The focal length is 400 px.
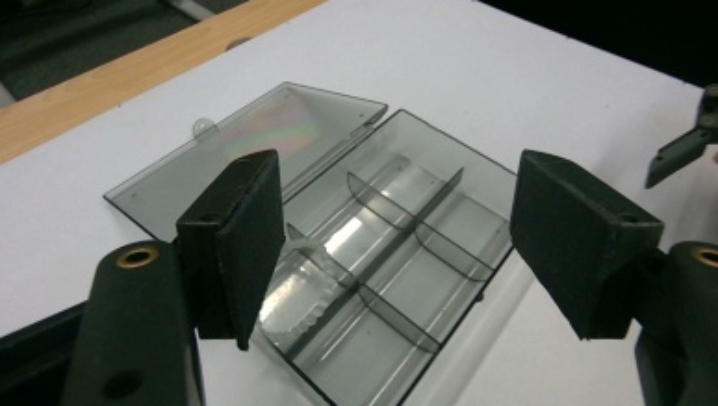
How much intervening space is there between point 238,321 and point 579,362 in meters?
0.231

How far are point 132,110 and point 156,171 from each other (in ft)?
0.276

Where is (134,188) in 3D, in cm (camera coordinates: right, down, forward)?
(-16.7, -1.1, 30.3)

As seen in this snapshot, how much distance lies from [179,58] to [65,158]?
16.9 centimetres

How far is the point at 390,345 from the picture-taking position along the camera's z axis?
0.780ft

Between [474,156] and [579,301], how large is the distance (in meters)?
0.204

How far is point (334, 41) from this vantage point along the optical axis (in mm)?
434

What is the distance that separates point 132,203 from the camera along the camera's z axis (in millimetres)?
295

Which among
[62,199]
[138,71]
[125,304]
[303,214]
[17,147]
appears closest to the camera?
[125,304]

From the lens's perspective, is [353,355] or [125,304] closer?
[125,304]

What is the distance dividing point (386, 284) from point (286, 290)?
0.064 meters

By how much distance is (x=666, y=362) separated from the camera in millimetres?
68

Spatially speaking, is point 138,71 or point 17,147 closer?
point 17,147

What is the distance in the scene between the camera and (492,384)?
22.8 centimetres

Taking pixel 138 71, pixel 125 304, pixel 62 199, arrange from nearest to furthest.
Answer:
1. pixel 125 304
2. pixel 62 199
3. pixel 138 71

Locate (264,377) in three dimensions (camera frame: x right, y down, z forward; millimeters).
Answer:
(-53, 98, 228)

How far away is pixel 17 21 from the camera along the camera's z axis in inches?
62.98

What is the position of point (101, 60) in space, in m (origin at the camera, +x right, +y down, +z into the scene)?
(-0.931, -0.517, 1.461)

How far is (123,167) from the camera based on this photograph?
0.317 meters

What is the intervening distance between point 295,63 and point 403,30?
0.134 metres

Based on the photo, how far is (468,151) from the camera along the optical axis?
0.910ft

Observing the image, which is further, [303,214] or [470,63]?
[470,63]

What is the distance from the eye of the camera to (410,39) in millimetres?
439
